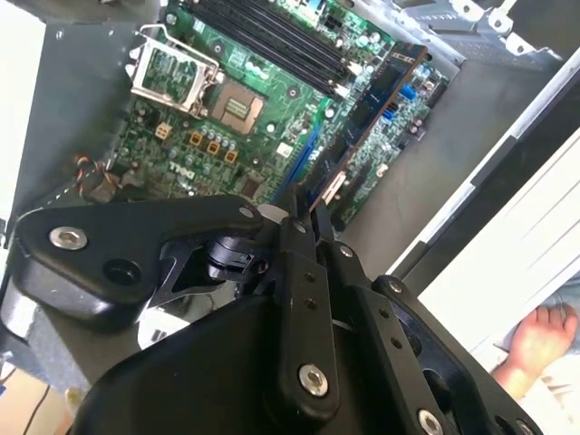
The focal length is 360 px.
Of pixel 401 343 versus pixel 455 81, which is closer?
pixel 401 343

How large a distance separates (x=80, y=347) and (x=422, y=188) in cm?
27.7

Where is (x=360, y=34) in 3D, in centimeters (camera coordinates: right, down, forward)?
(6.1, -15.6, 30.4)

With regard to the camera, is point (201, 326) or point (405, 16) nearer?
point (201, 326)

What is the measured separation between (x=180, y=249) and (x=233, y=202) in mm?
29

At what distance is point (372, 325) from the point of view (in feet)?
0.272

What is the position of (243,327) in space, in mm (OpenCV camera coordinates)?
(-10, 24, 77)

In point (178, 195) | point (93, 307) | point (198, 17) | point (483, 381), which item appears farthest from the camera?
point (178, 195)

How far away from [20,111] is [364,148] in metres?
0.272

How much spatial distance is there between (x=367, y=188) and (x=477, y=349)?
12.50 inches

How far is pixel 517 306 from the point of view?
474mm

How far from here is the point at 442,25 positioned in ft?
0.819

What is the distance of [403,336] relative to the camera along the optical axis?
0.278 feet

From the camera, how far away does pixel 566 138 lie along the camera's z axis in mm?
187

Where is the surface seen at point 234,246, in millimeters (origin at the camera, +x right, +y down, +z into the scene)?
(-17, 9, 111)

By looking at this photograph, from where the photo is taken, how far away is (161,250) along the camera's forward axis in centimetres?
8.3

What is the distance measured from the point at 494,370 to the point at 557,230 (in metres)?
0.493

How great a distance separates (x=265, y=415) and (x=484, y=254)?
43.4 cm

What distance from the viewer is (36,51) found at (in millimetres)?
182

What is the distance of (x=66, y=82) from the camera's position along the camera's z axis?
0.220m

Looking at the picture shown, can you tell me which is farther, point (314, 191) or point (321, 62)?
point (321, 62)

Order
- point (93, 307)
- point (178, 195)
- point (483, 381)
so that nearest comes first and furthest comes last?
point (93, 307) < point (483, 381) < point (178, 195)

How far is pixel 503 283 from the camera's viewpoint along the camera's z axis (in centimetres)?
44.9
